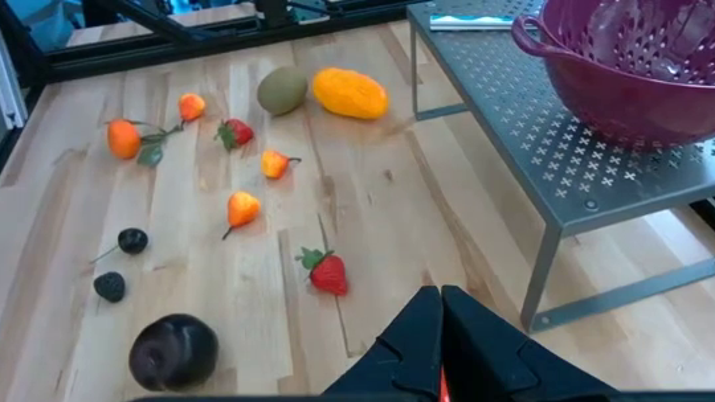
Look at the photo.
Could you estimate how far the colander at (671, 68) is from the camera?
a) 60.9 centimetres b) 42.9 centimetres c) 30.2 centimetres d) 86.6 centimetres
c
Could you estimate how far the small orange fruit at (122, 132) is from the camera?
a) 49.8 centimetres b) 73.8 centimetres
a
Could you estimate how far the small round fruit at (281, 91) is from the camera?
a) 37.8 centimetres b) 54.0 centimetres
b
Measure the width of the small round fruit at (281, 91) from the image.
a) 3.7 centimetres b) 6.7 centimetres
b
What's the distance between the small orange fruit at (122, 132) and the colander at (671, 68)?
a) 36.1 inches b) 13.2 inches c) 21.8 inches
c
